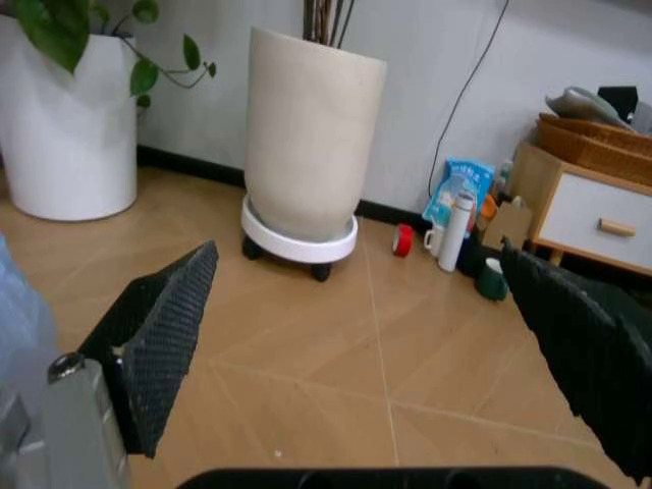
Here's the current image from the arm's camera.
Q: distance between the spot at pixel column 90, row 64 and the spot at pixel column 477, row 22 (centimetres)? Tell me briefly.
Just about 129.2 centimetres.
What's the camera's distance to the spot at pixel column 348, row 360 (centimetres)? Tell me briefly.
About 80.4 centimetres.
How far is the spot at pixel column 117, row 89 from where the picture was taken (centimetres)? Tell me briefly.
95.0 centimetres.
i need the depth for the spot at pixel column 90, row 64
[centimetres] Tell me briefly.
I'd say 86.7 centimetres.
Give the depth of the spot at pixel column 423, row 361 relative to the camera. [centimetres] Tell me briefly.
It's 85.4 centimetres away.
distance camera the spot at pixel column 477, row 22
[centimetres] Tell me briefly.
I'd say 123.1 centimetres.
